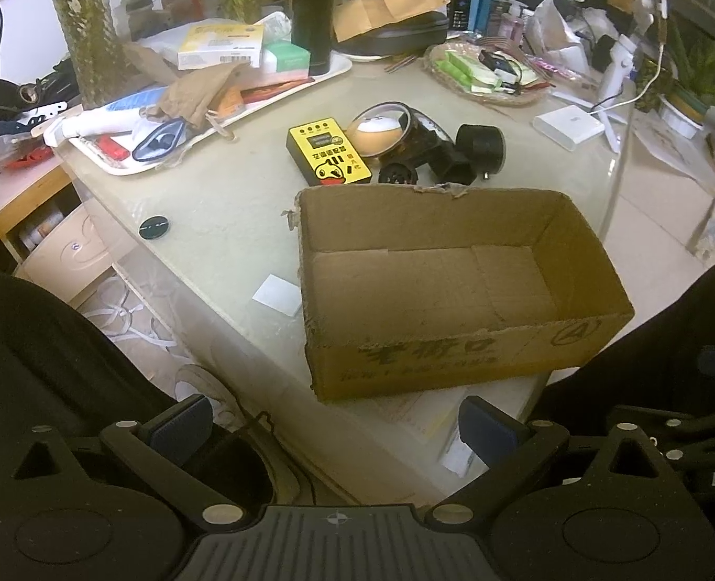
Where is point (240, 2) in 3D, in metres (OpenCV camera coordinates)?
(-0.185, -0.482, 0.494)

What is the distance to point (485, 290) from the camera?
0.325m

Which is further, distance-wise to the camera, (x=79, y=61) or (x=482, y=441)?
(x=79, y=61)

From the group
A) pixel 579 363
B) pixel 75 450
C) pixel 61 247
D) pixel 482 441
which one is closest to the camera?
pixel 75 450

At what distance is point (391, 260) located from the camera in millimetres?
333

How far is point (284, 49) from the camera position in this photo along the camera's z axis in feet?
1.615

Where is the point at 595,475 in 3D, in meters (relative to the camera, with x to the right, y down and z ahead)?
(0.050, 0.037, 0.063)

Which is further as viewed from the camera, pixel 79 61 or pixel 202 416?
pixel 79 61

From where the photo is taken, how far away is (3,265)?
553 mm

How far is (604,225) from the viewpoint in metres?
0.424

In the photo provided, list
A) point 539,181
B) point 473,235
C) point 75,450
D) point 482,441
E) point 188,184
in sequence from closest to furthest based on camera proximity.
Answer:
point 75,450
point 482,441
point 473,235
point 188,184
point 539,181

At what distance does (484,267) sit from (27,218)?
0.840 metres

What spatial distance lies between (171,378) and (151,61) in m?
0.576

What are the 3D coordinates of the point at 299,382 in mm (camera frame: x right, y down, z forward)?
(-41, 66, 271)

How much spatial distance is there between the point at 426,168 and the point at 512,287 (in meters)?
0.177

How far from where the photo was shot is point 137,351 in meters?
0.728

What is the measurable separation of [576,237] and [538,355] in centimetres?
11.8

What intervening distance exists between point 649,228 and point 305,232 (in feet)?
4.808

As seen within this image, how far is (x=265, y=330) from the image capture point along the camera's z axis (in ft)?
0.962

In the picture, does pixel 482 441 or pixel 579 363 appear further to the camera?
pixel 579 363

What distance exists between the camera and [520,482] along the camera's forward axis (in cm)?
6.7

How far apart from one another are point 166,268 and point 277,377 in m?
0.148

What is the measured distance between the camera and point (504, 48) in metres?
0.648
